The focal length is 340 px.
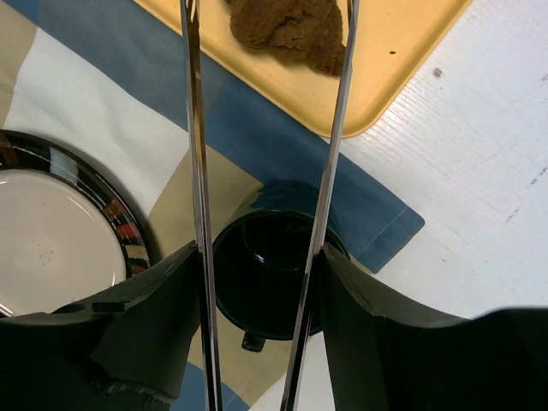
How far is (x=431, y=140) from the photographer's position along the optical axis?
0.247 metres

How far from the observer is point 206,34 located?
232 millimetres

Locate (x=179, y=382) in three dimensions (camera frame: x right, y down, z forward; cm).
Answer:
(-3.3, 5.9, 11.4)

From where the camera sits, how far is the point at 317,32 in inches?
8.74

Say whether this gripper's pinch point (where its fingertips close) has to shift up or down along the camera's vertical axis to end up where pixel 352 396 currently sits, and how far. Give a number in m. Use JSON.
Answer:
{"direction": "down", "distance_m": 0.031}

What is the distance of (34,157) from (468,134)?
1.077ft

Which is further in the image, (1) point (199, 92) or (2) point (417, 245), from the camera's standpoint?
(2) point (417, 245)

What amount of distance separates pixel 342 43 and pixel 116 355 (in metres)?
0.225

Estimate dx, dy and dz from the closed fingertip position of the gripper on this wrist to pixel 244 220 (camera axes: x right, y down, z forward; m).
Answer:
(-0.010, -0.011, 0.040)

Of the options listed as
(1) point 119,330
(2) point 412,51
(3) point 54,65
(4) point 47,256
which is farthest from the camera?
(4) point 47,256

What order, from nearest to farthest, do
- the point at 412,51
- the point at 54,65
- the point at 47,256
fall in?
the point at 412,51
the point at 54,65
the point at 47,256

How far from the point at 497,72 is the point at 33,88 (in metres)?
0.340

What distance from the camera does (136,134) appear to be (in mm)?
258

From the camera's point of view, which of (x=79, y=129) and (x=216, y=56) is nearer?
(x=216, y=56)

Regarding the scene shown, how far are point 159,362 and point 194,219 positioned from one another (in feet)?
0.593

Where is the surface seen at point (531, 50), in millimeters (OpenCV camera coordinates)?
(172, -107, 223)

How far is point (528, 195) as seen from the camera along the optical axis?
0.834 feet

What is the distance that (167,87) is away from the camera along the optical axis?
245mm

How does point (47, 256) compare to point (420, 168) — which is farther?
point (47, 256)

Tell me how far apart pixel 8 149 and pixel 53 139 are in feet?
0.103

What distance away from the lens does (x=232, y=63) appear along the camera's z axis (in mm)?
236

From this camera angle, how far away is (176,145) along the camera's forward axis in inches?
10.19

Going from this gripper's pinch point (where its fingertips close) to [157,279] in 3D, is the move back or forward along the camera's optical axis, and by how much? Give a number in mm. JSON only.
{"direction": "back", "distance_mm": 52}

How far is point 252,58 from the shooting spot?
0.772ft

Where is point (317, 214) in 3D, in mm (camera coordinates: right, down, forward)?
(25, 2, 197)

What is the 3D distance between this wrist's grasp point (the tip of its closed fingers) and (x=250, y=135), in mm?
125

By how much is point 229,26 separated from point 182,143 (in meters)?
0.090
